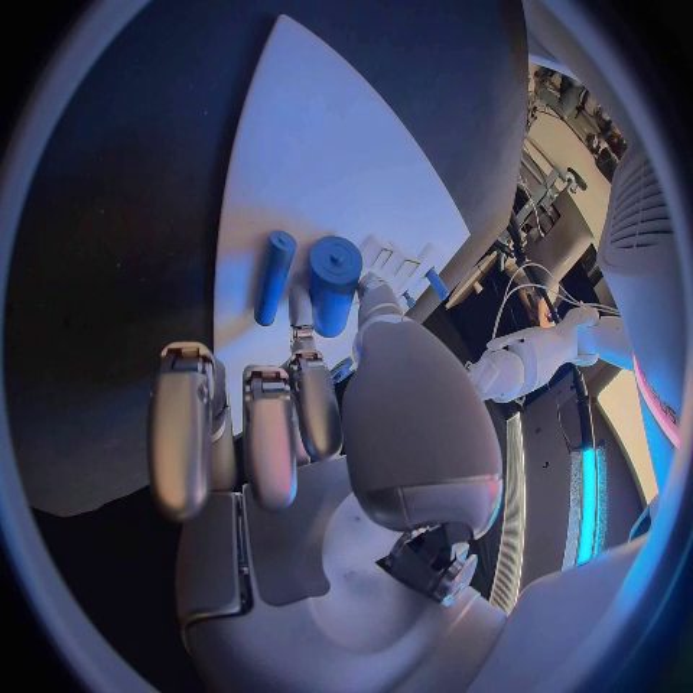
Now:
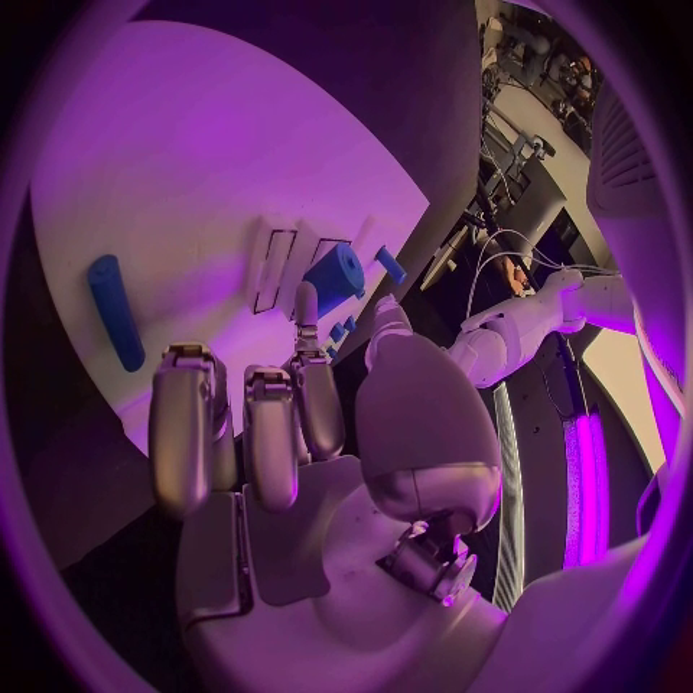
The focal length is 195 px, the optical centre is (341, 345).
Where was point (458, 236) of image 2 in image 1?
[487, 260]
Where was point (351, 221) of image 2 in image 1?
[416, 247]
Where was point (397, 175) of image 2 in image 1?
[452, 215]
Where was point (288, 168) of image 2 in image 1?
[394, 208]
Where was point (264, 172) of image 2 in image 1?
[382, 208]
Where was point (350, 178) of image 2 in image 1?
[424, 217]
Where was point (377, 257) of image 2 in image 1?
[427, 277]
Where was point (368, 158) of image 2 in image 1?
[438, 203]
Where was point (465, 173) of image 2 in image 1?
[501, 209]
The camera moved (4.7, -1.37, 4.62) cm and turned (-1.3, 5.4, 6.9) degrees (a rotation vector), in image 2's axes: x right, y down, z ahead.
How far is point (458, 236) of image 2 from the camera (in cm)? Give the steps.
Same point in image 1: (487, 260)
Lens distortion: too large to triangulate
Depth ≈ 139.5 cm
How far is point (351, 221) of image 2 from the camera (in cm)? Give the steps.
Same point in image 1: (416, 247)
Lens distortion: too large to triangulate
Depth ≈ 16.4 cm
